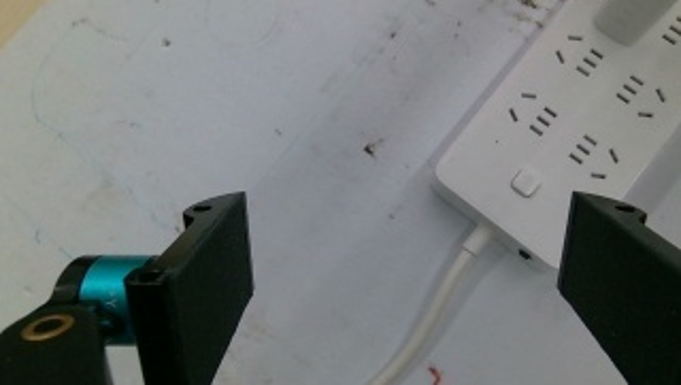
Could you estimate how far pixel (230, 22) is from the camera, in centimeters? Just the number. 31.2
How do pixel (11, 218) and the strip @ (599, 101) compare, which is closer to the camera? strip @ (599, 101)
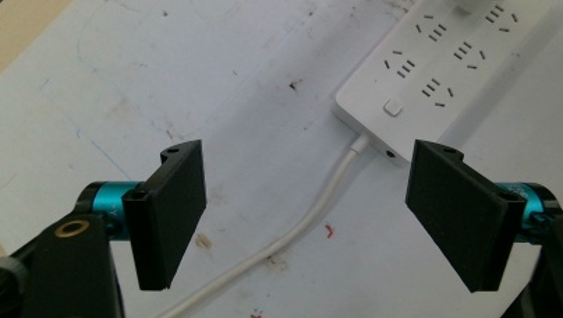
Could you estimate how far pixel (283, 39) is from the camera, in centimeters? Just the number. 29.2
